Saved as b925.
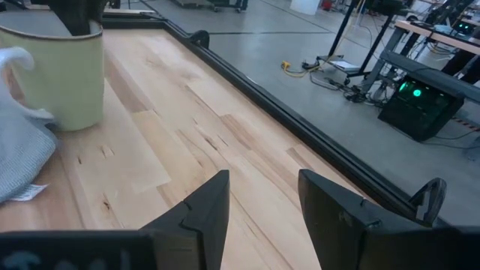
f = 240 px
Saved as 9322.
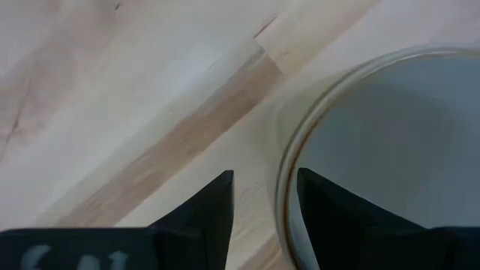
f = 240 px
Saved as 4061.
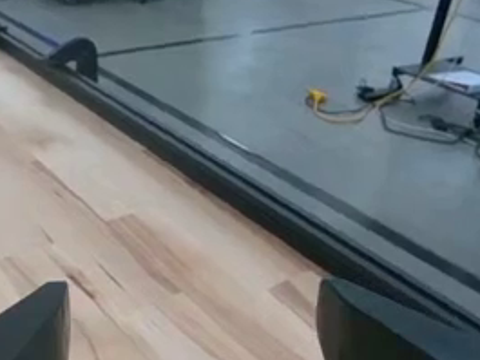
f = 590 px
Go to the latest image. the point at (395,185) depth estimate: 2.49 metres.
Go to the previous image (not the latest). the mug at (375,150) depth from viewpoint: 0.18 metres.
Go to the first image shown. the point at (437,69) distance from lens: 2.25 metres.
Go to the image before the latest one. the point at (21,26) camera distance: 0.17 metres.
